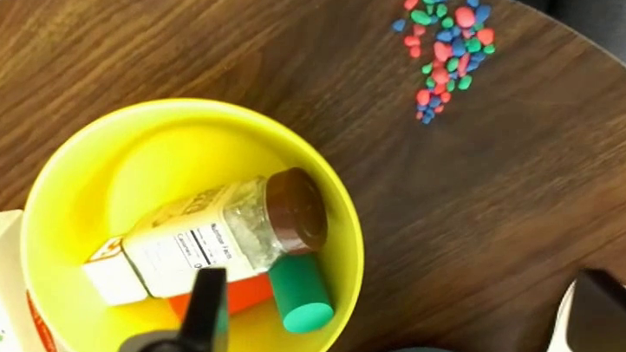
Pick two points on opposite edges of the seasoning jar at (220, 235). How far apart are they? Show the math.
Actual span ≈ 14.3 cm
Endpoints: (86, 271), (325, 208)
Apparent span = √((325 − 86)² + (271 − 208)²) = 247 px
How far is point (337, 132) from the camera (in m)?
0.368
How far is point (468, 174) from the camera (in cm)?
37.9
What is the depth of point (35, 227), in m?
0.329
